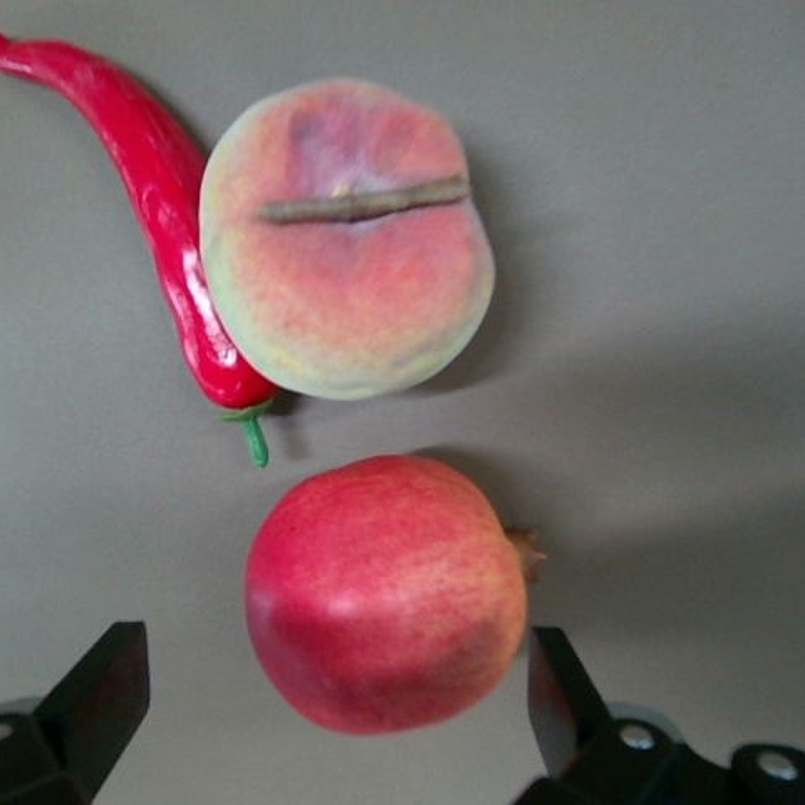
Query: gap between jaw tips and the peach @ (351, 260)?
Options: 94 mm | 214 mm | 323 mm | 142 mm
Result: 94 mm
Query: Compute the x-y correction (end-effector frame, no approach) needed to point the gripper at the chili pepper.
Options: right 61 mm; down 132 mm | right 61 mm; up 132 mm | left 61 mm; up 132 mm | left 61 mm; down 132 mm
Result: left 61 mm; up 132 mm
Query: After going 70 mm forward, am I still short of the chili pepper?
Options: No | Yes
Result: No
